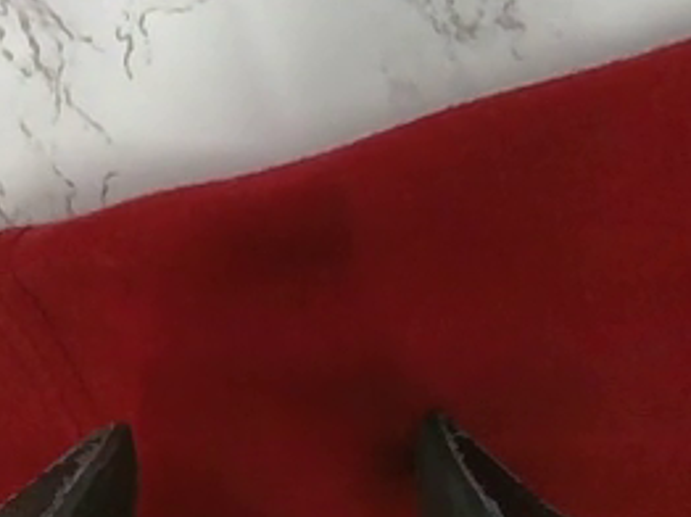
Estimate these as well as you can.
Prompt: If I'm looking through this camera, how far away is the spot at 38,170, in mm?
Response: 164mm.

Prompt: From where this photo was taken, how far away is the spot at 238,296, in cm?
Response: 15.3cm.

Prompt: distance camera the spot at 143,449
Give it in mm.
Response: 163mm.

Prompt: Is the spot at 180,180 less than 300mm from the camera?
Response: Yes.

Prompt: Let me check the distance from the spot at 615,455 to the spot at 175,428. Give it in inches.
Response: 2.6in.

